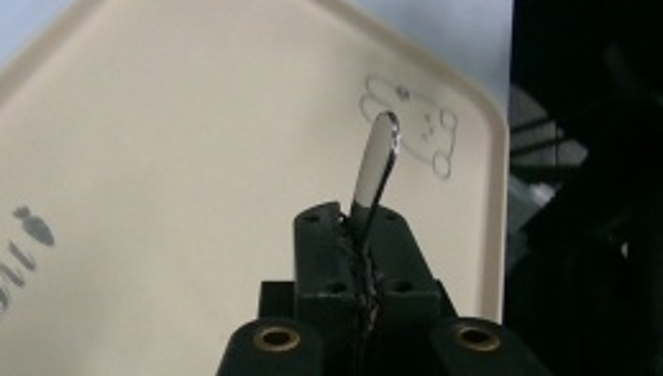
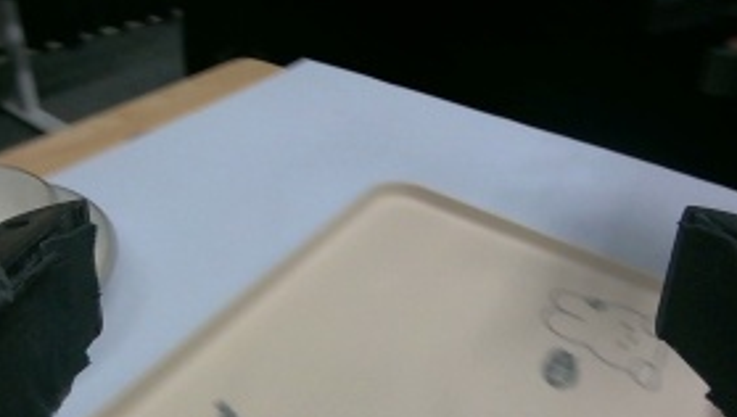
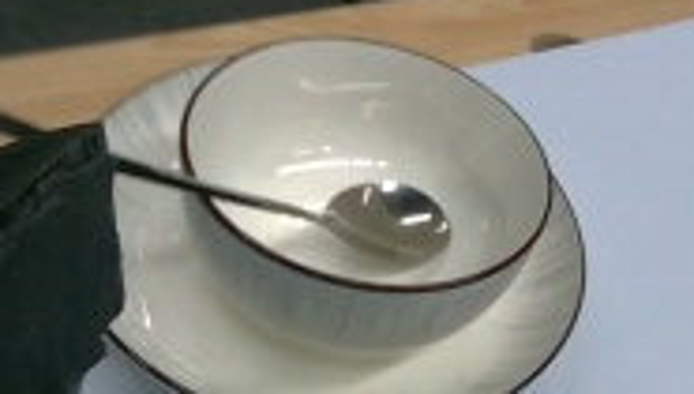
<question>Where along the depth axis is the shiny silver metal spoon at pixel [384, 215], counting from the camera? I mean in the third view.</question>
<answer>28.7 centimeters</answer>
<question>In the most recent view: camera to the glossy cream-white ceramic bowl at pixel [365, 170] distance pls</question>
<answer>29.3 centimeters</answer>
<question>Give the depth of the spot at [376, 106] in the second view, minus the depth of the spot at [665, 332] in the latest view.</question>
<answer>32.0 centimeters</answer>
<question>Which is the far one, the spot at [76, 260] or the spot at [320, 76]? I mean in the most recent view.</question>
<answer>the spot at [320, 76]</answer>
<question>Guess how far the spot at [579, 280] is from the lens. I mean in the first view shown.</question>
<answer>37.7 centimeters</answer>
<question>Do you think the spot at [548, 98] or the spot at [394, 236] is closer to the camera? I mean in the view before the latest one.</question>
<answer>the spot at [394, 236]</answer>
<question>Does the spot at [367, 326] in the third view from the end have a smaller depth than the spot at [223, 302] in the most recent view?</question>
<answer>yep</answer>
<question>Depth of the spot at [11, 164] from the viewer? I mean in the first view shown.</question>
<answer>22.0 centimeters</answer>
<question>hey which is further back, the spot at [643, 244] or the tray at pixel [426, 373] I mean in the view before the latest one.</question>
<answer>the spot at [643, 244]</answer>
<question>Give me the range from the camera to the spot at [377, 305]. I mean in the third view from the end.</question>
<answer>8.3 centimeters</answer>
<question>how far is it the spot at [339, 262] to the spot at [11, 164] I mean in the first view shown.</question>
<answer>18.5 centimeters</answer>
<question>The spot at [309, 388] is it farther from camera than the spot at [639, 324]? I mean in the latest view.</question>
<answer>nope</answer>
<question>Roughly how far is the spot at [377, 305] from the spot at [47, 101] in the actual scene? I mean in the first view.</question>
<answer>21.9 centimeters</answer>
